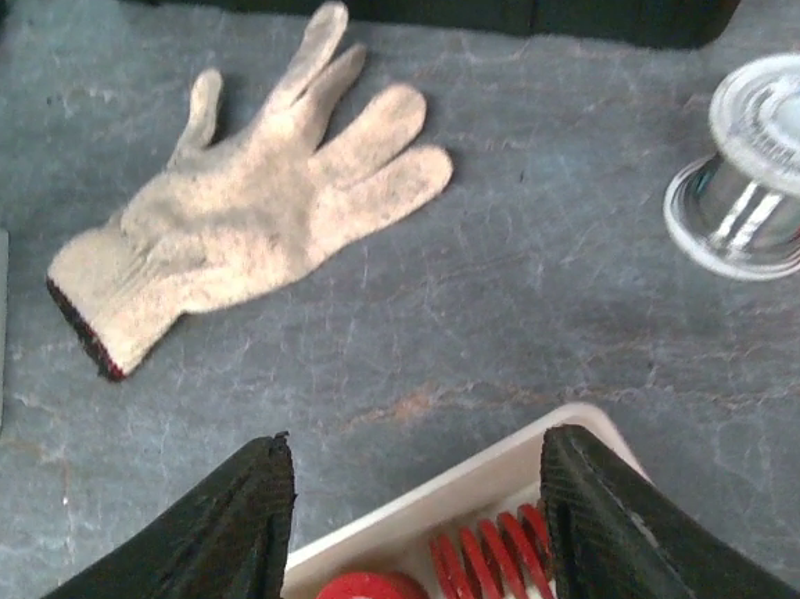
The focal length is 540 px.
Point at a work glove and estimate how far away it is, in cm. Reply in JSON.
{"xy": [246, 212], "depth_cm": 24.7}
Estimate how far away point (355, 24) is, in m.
0.323
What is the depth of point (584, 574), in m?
0.077
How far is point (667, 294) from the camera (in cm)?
22.5
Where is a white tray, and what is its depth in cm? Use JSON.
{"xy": [495, 480], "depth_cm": 15.9}
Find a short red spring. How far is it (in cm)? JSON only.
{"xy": [505, 556], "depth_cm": 16.4}
